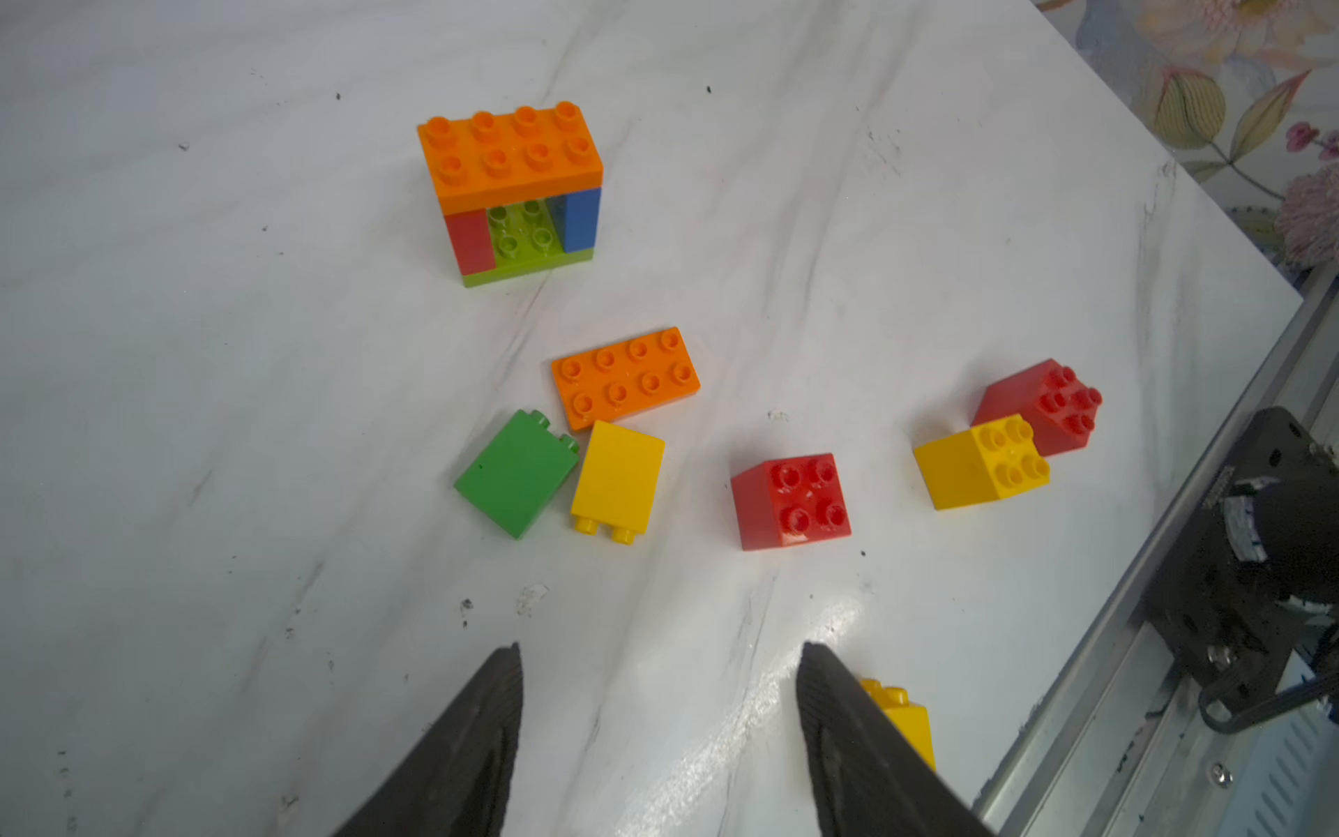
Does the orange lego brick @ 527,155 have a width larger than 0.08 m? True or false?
False
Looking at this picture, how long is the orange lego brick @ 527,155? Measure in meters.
Roughly 0.06 m.
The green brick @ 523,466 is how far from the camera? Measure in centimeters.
About 19 cm from the camera.
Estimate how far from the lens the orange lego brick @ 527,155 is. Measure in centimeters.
Looks like 18 cm.
